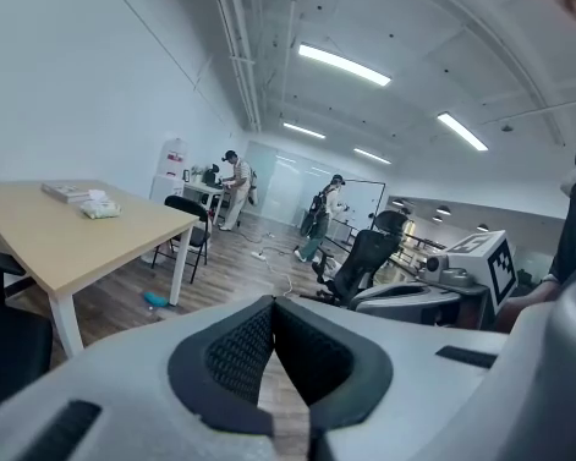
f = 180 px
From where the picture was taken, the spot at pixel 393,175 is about 5.5 m away.
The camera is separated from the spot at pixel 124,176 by 1.4 m.
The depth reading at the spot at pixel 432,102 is 2.7 m.
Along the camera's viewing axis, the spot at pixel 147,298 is 1.2 m out.
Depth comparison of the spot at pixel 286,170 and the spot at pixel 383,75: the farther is the spot at pixel 286,170.
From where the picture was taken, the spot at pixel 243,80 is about 2.5 m away.
